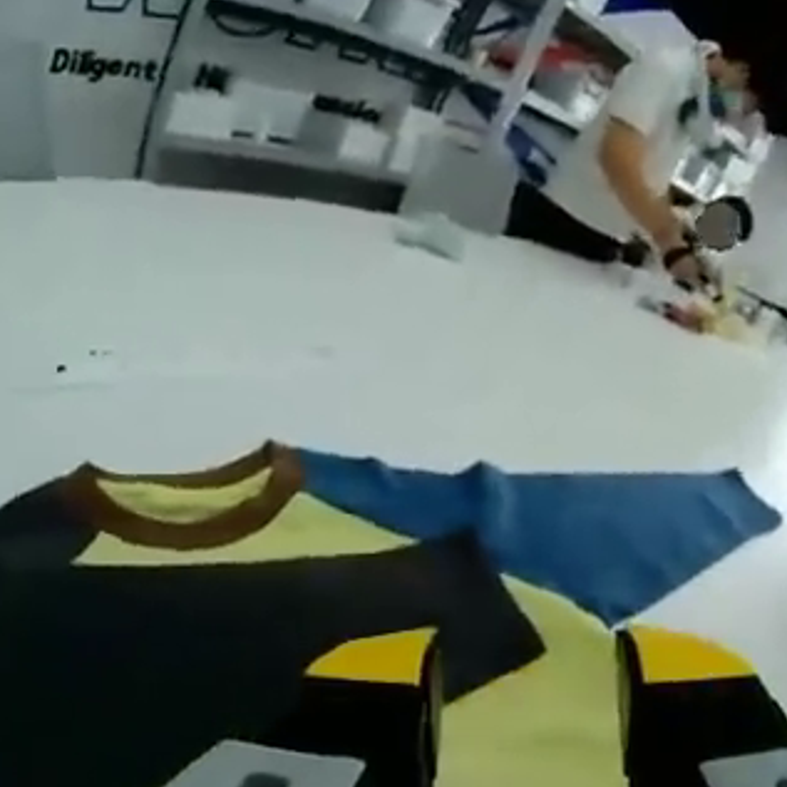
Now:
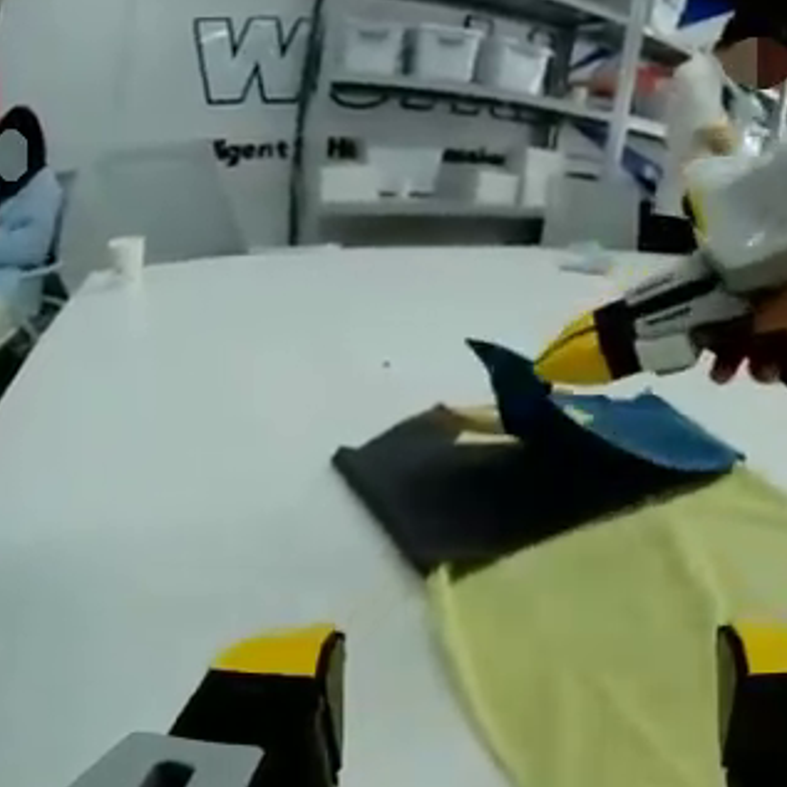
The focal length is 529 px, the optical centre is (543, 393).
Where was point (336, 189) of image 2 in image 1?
[187, 121]
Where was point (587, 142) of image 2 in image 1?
[473, 111]
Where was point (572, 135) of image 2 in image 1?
[459, 101]
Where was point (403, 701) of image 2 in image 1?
out of view
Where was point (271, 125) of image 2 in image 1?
[145, 41]
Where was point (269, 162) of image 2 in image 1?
[133, 83]
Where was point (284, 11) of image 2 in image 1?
out of view
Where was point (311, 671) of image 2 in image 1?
on the gripper
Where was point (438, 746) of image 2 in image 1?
out of view
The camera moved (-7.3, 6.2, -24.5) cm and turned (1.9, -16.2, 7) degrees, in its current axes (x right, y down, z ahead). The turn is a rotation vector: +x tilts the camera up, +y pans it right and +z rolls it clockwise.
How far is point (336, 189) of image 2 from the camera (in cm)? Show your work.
Match in image 1: (187, 121)
Lens distortion: too large to triangulate
Depth by eye ~ 193.0 cm
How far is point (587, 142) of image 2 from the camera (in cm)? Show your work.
Match in image 1: (473, 111)
Lens distortion: too large to triangulate
Depth by eye ~ 308.3 cm
